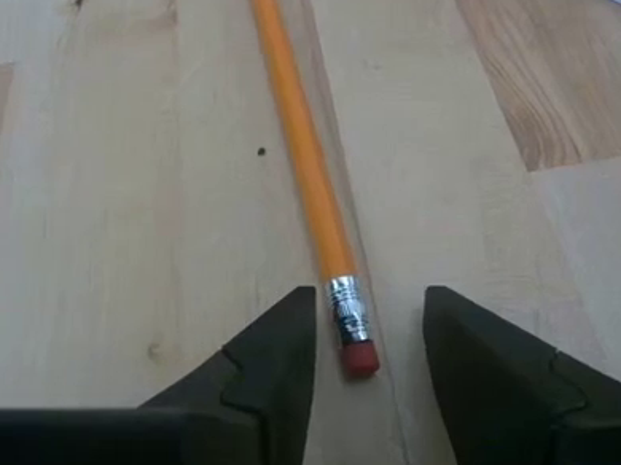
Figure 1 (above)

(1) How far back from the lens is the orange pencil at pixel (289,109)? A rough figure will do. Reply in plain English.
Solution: The camera is separated from the orange pencil at pixel (289,109) by 14 centimetres.
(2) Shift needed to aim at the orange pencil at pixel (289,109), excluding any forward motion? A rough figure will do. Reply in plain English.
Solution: Pointing the fingers straight at the orange pencil at pixel (289,109) calls for a shift of 2 centimetres to the left and 3 centimetres up.
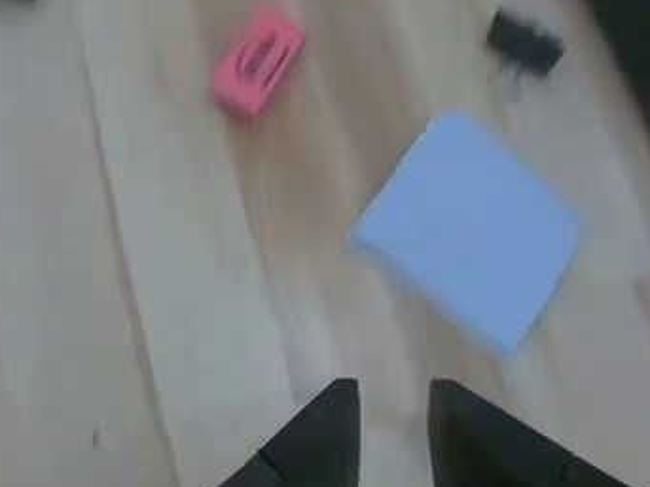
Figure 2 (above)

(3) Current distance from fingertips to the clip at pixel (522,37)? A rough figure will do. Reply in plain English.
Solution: The gap from the gripper tips to the clip at pixel (522,37) is around 22 centimetres.
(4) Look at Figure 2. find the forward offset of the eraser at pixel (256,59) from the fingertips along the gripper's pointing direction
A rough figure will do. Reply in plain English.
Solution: Measured along the approach axis, the fingertips are short of the eraser at pixel (256,59) by 15 centimetres.
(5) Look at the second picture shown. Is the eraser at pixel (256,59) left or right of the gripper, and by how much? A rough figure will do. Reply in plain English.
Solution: To line the gripper up with the eraser at pixel (256,59), it needs to move 4 centimetres to the left.
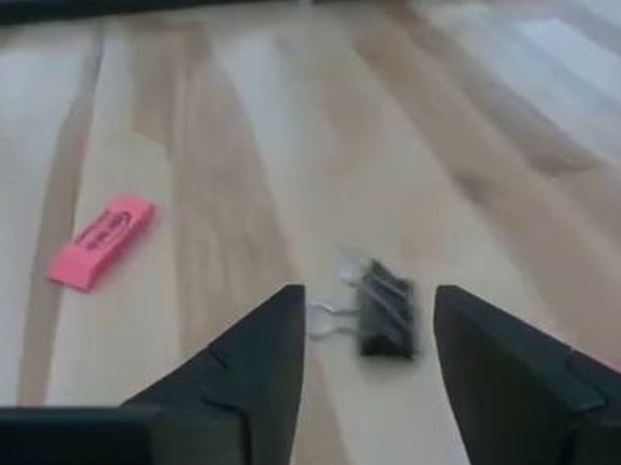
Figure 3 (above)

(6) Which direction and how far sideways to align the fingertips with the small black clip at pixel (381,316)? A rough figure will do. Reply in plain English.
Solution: Relative to the jaws, the side-to-side position of the small black clip at pixel (381,316) is 1 centimetre to the right.
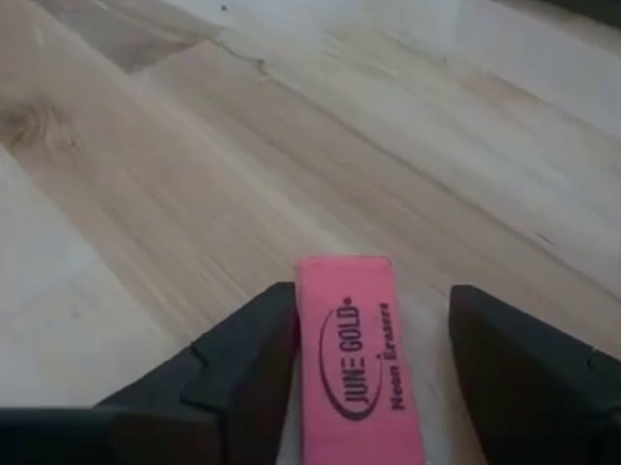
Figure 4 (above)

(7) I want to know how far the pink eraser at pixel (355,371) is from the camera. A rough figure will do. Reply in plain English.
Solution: Measured from the camera, the pink eraser at pixel (355,371) is 8 centimetres away.
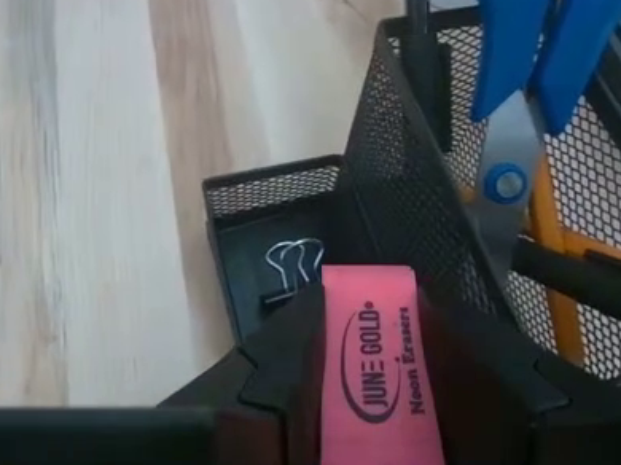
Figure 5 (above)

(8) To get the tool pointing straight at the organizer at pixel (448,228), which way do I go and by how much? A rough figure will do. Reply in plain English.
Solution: The lateral and vertical move bringing the gripper in line with the organizer at pixel (448,228) is 2 centimetres to the right and 1 centimetre up.
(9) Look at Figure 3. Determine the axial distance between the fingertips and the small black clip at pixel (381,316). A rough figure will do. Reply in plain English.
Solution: Projected onto the approach axis, the distance from the fingertips to the small black clip at pixel (381,316) comes to 6 centimetres.
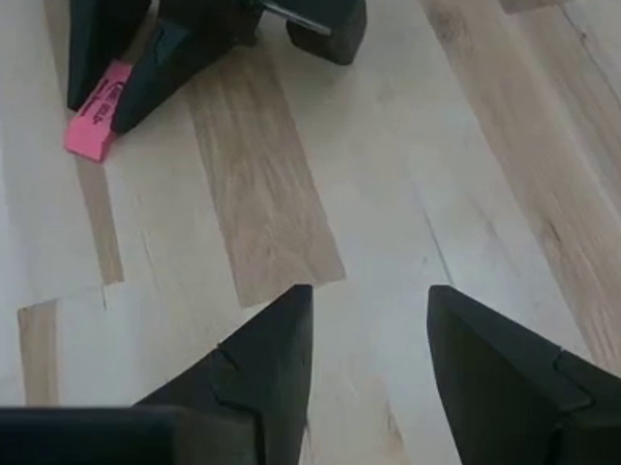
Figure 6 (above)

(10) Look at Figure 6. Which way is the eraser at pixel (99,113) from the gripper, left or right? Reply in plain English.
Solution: To grasp the eraser at pixel (99,113), the jaws have to slide left.
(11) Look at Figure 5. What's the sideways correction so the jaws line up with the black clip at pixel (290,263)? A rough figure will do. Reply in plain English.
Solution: The left/right gap between the gripper fingers and the black clip at pixel (290,263) measures 2 centimetres to the left.
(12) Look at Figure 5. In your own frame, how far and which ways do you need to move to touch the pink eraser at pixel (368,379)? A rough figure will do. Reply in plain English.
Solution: Along the gripper's own axes, the pink eraser at pixel (368,379) is offset from the fingertips by 0 centimetres to the left, 0 centimetres down and 2 centimetres back.
